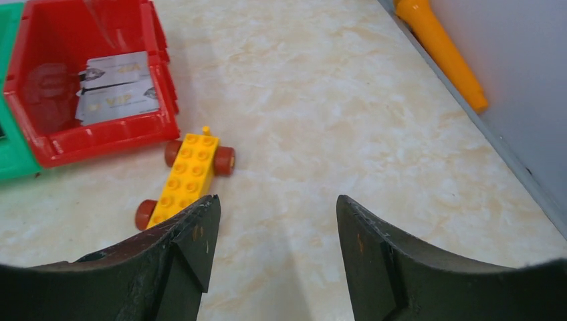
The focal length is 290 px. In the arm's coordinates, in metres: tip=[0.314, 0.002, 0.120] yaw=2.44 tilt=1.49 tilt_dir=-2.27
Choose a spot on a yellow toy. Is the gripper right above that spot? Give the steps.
Yellow toy: pixel (199, 160)
Where the gripper would land: (280, 264)
Error right in the picture ≈ -0.070 m
Error up in the picture ≈ 0.080 m
Picture right, in the arm's axes = (cos(yaw), sin(yaw)) = (cos(2.44), sin(2.44)) = (-0.764, 0.645)
Picture up, in the arm's axes = (-sin(yaw), cos(yaw)) = (-0.645, -0.764)
Move = error right · picture right + error up · picture up = -0.070 · (-0.764, 0.645) + 0.080 · (-0.645, -0.764) = (0.002, -0.106) m
Target = tip + move = (0.314, 0.002) + (0.002, -0.106) = (0.316, -0.104) m
Length of the move = √(0.002² + (-0.106)²) = 0.106 m
Lined up (within 0.02 m)? 0.106 ≥ 0.02, so no
